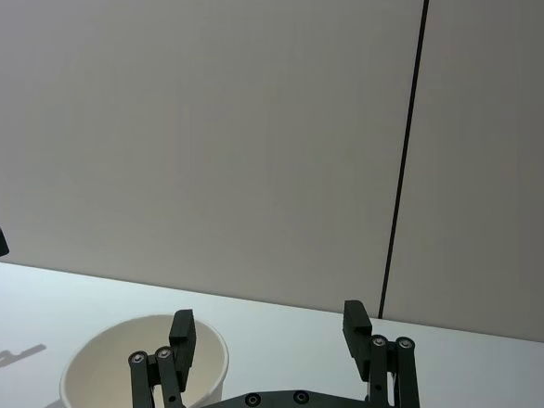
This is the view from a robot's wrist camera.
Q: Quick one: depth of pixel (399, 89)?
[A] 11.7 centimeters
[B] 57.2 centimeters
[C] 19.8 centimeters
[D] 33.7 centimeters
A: D
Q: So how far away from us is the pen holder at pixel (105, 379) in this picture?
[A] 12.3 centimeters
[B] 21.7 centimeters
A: B
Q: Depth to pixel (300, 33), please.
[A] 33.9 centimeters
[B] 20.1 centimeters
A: A
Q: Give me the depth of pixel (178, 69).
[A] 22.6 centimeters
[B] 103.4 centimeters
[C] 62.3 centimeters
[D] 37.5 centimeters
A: D
